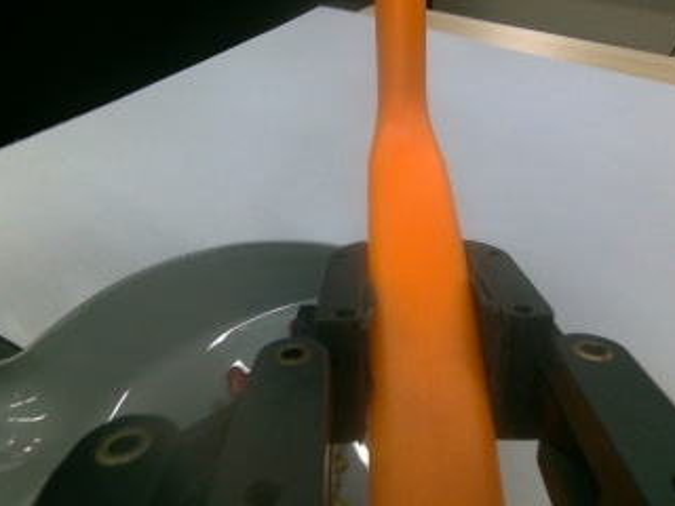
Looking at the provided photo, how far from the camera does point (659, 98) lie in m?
0.302

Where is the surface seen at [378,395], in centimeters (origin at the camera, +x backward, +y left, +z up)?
(-8.0, -0.7, -2.5)

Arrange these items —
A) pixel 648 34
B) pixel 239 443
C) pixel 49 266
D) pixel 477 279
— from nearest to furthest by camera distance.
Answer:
pixel 239 443 → pixel 477 279 → pixel 49 266 → pixel 648 34

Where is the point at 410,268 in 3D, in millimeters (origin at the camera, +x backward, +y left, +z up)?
(-95, -15, -3)

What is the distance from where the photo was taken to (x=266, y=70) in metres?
0.416

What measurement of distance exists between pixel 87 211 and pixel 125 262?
0.064 metres

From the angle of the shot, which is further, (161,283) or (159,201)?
(159,201)

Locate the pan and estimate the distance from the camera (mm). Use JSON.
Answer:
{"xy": [157, 306], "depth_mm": 205}

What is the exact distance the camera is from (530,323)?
7.2cm

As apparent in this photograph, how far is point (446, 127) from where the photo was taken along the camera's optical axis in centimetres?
31.2

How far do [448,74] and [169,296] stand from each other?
281 millimetres

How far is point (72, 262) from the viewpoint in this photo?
264 millimetres

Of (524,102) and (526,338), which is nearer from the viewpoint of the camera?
(526,338)

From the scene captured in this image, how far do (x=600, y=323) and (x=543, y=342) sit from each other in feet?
0.460

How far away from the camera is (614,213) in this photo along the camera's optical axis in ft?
0.759

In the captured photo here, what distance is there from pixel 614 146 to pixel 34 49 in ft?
2.305

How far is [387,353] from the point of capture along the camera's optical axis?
84 mm

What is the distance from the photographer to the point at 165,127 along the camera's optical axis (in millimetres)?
362
